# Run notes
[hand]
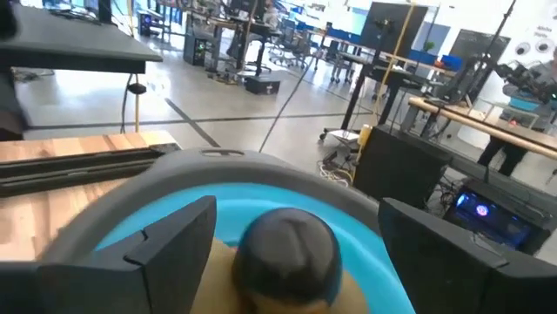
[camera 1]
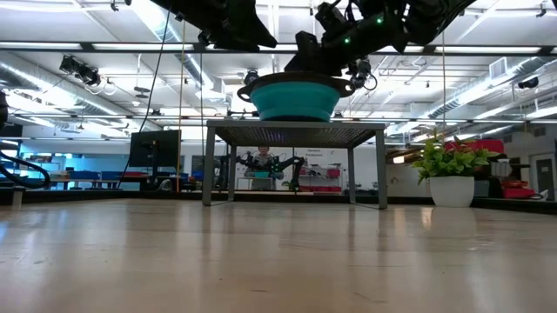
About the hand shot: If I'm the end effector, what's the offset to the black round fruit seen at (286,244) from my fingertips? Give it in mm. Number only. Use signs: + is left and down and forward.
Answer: [+6, +26, +12]
